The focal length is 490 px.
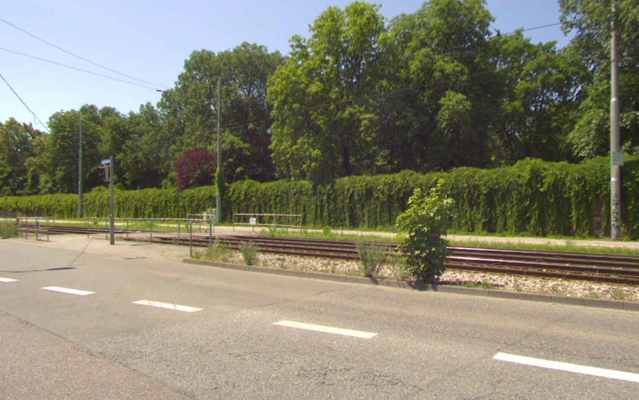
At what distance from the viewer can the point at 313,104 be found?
103 ft

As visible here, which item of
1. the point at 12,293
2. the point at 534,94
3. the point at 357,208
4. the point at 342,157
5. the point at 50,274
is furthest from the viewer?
the point at 534,94

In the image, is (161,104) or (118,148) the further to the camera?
(118,148)

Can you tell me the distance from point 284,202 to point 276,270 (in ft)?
67.4

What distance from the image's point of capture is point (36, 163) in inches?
3049

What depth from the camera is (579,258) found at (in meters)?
14.1

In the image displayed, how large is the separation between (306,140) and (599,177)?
1666 cm

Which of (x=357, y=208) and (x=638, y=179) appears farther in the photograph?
(x=357, y=208)

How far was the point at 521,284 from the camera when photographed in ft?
28.1

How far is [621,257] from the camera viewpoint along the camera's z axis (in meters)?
13.4

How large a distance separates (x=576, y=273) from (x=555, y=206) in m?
9.85

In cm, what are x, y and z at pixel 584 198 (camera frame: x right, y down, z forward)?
(1073, -7, 1953)

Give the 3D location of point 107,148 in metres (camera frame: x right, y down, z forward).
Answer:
(-26.74, -6.31, 63.52)

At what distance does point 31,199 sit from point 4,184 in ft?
54.8

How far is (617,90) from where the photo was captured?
22.1 metres

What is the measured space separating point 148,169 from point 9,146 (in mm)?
38040

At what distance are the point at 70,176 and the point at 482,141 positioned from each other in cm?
5358

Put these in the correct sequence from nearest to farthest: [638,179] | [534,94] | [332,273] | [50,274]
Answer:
1. [332,273]
2. [50,274]
3. [638,179]
4. [534,94]

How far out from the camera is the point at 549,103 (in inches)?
1876

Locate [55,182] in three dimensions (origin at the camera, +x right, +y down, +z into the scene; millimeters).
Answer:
(-34433, -2181, 65793)

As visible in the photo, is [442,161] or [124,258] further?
[442,161]

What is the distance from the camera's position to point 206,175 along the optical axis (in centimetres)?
4131

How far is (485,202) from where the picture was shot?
22.6 m
